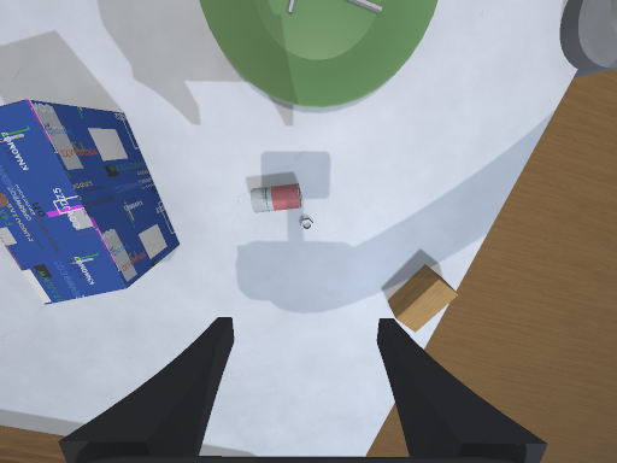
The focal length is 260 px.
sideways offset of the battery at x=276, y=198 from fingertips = Left 3.0 centimetres
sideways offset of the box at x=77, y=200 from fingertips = Left 16.8 centimetres
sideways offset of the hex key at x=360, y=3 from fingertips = Right 4.7 centimetres
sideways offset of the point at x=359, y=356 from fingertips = Right 7.5 centimetres
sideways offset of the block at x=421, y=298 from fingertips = Right 12.9 centimetres
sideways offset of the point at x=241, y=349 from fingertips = Left 9.2 centimetres
